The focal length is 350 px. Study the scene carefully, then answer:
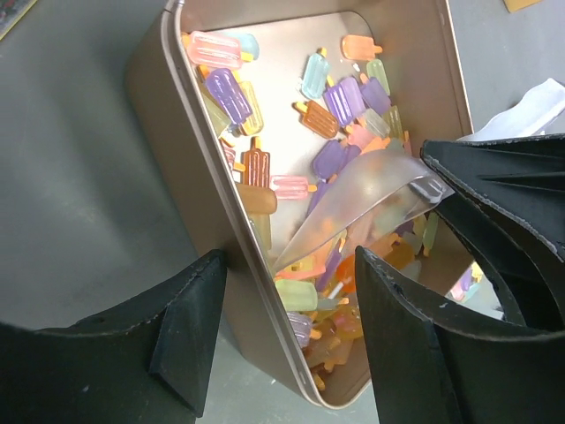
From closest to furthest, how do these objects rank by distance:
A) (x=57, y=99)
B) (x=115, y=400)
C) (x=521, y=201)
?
(x=115, y=400)
(x=57, y=99)
(x=521, y=201)

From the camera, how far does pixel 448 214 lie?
20.7cm

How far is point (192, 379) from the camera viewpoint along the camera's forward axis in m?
0.10

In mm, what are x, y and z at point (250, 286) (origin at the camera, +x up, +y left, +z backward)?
(-29, 14, -136)

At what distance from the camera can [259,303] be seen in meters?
0.14

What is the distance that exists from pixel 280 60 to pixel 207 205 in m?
0.11

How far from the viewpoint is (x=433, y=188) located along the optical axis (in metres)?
0.20

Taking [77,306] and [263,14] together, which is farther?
[263,14]

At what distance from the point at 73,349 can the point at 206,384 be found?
0.08 metres

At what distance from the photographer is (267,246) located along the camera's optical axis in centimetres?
18.9

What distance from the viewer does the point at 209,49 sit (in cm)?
16.2

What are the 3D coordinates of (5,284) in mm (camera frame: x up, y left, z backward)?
(-27, 105, -127)

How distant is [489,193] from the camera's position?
0.17 metres

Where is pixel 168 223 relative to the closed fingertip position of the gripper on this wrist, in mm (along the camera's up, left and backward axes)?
(14, 58, -15)

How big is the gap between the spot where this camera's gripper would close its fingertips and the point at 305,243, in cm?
3.8

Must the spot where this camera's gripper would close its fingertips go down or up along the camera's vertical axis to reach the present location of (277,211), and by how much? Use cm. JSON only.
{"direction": "up", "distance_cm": 2.0}

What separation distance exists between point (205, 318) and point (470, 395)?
8.1 cm

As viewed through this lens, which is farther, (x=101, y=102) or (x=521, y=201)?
(x=521, y=201)

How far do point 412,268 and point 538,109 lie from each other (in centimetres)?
12.5

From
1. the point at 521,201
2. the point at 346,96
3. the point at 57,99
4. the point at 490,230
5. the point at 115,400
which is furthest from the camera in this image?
the point at 346,96

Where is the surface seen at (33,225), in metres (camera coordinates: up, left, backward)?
(-0.005, 0.098, -0.132)

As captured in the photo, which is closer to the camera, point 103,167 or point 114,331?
point 114,331

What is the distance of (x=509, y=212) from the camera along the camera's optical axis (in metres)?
0.17

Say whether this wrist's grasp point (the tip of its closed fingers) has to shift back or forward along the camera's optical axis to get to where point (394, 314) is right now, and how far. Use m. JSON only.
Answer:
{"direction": "back", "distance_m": 0.057}

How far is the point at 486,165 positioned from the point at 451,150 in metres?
0.02

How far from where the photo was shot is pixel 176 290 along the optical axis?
3.86 inches

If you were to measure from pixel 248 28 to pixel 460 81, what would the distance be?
13.7 cm
